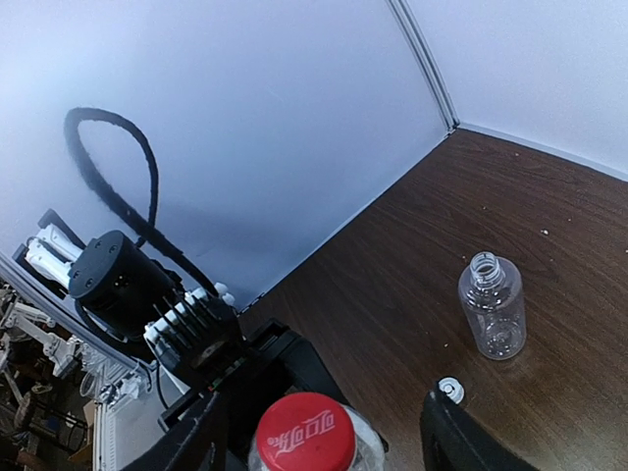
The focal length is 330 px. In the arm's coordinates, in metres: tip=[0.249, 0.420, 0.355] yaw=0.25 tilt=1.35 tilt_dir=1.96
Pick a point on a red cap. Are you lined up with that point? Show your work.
Red cap: pixel (305, 434)
Going straight down, the gripper lands at: (324, 411)
Gap right in the picture ≈ -0.002 m
Gap up in the picture ≈ -0.010 m
Picture right, in the arm's axes = (cos(yaw), sin(yaw)) = (cos(0.25), sin(0.25)) = (0.969, 0.247)
Picture up, in the arm's axes = (-sin(yaw), cos(yaw)) = (-0.247, 0.969)
Move = gap right * picture right + gap up * picture up = -0.002 * (0.969, 0.247) + (-0.010) * (-0.247, 0.969) = (0.001, -0.010) m
Goal = tip + move = (0.249, 0.420) + (0.001, -0.010) = (0.250, 0.410) m
Length of the move = sqrt(0.001^2 + (-0.010)^2) = 0.010 m
Lined up (within 0.02 m)? 0.010 < 0.02, so yes
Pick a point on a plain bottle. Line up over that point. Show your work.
Plain bottle: pixel (493, 307)
Going straight down, the gripper lands at: (324, 411)
Gap right in the picture ≈ 0.071 m
Gap up in the picture ≈ 0.142 m
Picture right, in the arm's axes = (cos(yaw), sin(yaw)) = (cos(0.25), sin(0.25)) = (0.969, 0.247)
Picture up, in the arm's axes = (-sin(yaw), cos(yaw)) = (-0.247, 0.969)
Move = gap right * picture right + gap up * picture up = 0.071 * (0.969, 0.247) + 0.142 * (-0.247, 0.969) = (0.034, 0.155) m
Goal = tip + move = (0.249, 0.420) + (0.034, 0.155) = (0.283, 0.575) m
Length of the move = sqrt(0.034^2 + 0.155^2) = 0.159 m
Lined up before moving (within 0.02 m)? 0.159 >= 0.02, so no
